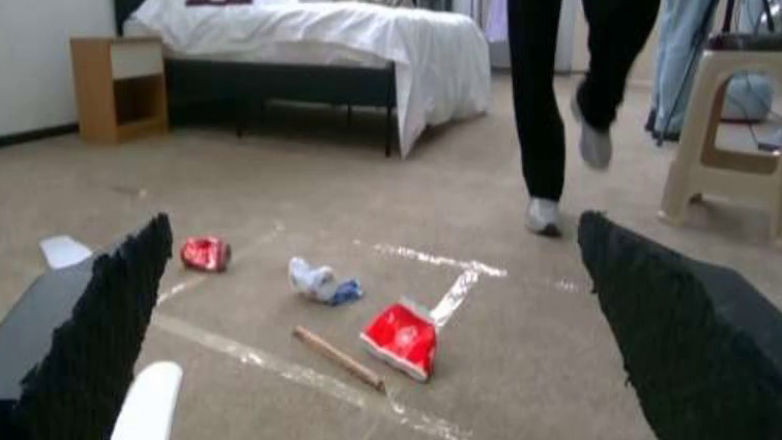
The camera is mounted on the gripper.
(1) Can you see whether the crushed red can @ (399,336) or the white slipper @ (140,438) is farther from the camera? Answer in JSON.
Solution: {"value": "crushed red can"}
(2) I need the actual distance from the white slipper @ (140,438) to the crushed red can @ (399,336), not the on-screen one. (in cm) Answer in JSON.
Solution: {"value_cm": 49.5}
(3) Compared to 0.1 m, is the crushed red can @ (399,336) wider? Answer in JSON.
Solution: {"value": true}
